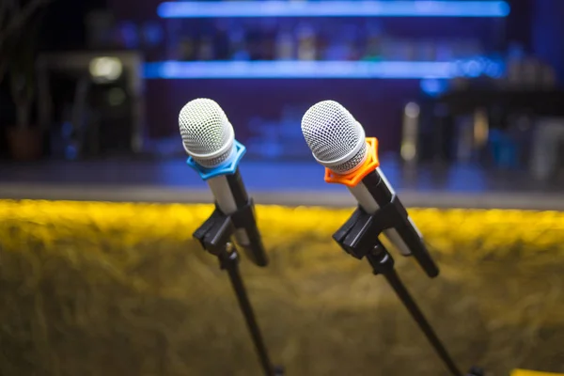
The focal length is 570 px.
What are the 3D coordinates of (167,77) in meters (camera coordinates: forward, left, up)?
(3.71, 0.74, 0.71)

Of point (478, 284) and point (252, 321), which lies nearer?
point (252, 321)

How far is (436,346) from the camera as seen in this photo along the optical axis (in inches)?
47.7

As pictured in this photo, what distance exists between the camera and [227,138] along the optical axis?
1.00 m

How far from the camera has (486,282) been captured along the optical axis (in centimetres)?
183

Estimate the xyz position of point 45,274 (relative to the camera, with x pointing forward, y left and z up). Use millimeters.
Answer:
(1950, 802, -292)

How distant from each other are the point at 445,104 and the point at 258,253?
67.7 inches

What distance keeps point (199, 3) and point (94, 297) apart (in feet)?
7.40

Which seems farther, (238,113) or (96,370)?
(238,113)

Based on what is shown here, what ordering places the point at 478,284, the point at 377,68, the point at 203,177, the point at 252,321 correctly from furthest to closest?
the point at 377,68, the point at 478,284, the point at 252,321, the point at 203,177

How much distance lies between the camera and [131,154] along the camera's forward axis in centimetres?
247

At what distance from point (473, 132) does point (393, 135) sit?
138 centimetres

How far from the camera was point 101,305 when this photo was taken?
1951 mm

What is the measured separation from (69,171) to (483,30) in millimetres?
2734

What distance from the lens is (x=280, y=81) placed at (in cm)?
377

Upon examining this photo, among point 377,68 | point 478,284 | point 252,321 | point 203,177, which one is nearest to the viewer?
point 203,177

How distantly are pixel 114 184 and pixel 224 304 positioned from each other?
0.54 meters

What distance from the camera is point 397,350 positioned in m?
1.90

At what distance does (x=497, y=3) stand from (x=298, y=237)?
2452 mm

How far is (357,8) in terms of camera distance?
11.6 feet

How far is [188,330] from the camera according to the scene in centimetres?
195

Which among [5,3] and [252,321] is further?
[5,3]

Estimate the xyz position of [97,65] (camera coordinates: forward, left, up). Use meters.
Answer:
(3.05, 0.98, 0.65)
